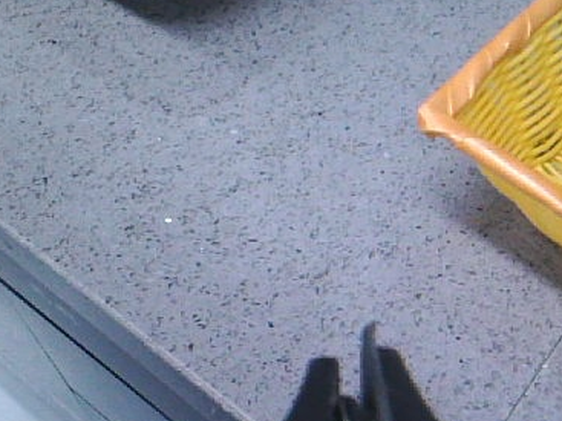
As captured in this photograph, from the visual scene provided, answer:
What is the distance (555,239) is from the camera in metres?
0.31

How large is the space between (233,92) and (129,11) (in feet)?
0.31

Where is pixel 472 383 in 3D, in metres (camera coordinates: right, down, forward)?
(0.079, 0.072, 0.308)

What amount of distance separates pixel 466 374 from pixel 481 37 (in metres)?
0.21

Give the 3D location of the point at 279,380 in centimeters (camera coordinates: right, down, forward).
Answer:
(0.0, 7.0, 31.4)

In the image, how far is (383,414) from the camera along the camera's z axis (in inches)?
3.61

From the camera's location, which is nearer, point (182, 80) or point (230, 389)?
point (230, 389)

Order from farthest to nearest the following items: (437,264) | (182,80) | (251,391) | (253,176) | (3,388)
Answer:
(3,388) → (182,80) → (253,176) → (437,264) → (251,391)

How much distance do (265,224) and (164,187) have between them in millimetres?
55

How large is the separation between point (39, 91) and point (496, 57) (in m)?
0.24

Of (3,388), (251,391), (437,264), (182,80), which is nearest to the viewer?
(251,391)

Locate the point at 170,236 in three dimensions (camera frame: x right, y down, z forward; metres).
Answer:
(-0.051, 0.012, 0.359)

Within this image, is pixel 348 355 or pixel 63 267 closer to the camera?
pixel 348 355

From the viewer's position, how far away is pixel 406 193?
1.205ft

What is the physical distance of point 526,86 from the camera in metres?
0.34

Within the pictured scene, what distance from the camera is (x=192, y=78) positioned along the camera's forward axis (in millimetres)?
421

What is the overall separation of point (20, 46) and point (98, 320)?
7.11 inches

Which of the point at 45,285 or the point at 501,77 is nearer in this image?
the point at 501,77

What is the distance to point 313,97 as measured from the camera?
410 mm

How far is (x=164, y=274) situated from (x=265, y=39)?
0.16 m

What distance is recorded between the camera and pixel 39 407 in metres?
1.17

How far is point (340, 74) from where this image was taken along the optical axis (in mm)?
419

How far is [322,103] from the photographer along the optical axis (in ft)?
1.33
